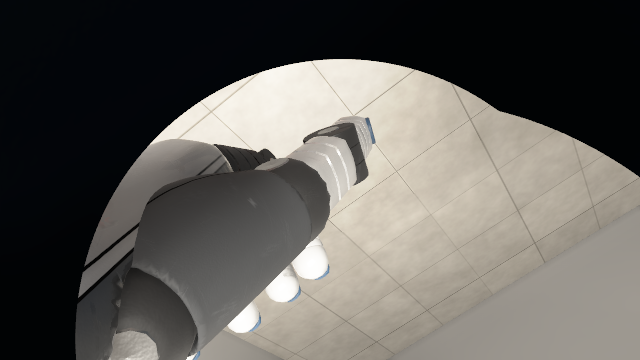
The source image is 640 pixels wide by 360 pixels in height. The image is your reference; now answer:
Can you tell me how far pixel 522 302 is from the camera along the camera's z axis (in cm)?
351.0

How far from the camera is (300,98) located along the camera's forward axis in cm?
206.9

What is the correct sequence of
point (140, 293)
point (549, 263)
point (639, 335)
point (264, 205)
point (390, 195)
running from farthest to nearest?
point (549, 263) → point (639, 335) → point (390, 195) → point (264, 205) → point (140, 293)

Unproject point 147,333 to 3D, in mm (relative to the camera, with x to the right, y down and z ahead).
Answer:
(-36, 32, 91)

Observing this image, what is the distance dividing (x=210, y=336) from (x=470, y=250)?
10.927 feet

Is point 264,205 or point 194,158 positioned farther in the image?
point 194,158

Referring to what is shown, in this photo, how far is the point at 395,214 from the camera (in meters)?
2.745

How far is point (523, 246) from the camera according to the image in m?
3.355

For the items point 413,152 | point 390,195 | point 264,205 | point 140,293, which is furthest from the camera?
point 390,195

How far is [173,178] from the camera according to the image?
0.419 feet

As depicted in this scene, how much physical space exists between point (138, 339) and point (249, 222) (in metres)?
0.040

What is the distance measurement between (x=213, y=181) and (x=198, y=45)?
4.21 inches

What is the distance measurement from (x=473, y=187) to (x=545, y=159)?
1.661ft

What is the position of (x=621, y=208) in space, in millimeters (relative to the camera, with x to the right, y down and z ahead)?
(2361, 223, 3396)

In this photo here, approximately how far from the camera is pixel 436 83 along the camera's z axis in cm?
222.3

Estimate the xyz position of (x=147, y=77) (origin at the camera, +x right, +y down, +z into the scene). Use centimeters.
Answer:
(-0.8, -0.5, 1.9)

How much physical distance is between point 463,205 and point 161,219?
293.7cm

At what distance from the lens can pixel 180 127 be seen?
6.550 feet

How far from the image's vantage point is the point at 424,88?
7.290 ft

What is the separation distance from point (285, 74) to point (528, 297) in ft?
9.156

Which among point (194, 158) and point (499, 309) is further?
point (499, 309)

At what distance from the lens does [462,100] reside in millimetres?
2334

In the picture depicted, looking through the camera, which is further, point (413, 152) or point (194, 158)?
point (413, 152)
